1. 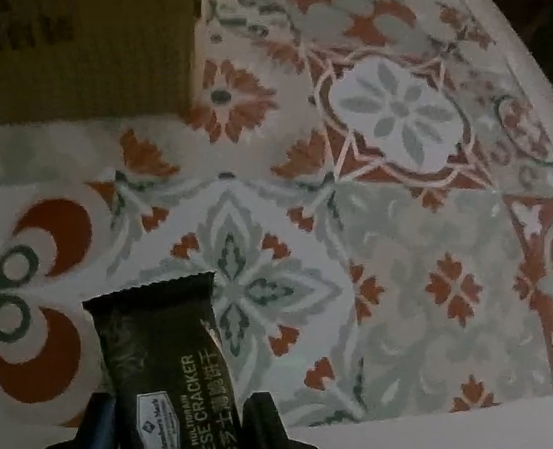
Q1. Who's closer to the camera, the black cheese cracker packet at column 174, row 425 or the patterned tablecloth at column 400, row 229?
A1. the black cheese cracker packet

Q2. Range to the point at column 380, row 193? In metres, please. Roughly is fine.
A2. around 0.20 m

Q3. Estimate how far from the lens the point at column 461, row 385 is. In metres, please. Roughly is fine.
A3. around 0.16 m

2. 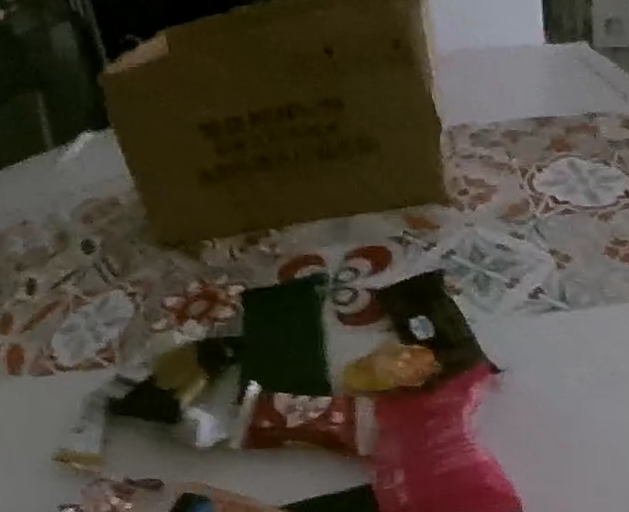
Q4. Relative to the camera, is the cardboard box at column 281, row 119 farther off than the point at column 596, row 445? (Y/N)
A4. Y

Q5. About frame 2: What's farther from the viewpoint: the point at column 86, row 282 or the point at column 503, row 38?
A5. the point at column 503, row 38

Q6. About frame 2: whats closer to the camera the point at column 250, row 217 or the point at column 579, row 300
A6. the point at column 579, row 300

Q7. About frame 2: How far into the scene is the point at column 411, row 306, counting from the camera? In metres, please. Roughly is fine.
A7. around 0.29 m

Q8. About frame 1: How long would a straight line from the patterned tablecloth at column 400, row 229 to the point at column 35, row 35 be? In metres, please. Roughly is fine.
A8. around 0.16 m

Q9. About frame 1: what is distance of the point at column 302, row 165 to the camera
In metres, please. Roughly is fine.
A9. around 0.20 m

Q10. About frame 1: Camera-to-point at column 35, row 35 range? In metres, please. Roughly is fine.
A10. around 0.15 m

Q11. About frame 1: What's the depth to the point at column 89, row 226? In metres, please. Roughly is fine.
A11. around 0.17 m

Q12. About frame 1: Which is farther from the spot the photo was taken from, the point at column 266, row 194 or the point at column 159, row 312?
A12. the point at column 266, row 194

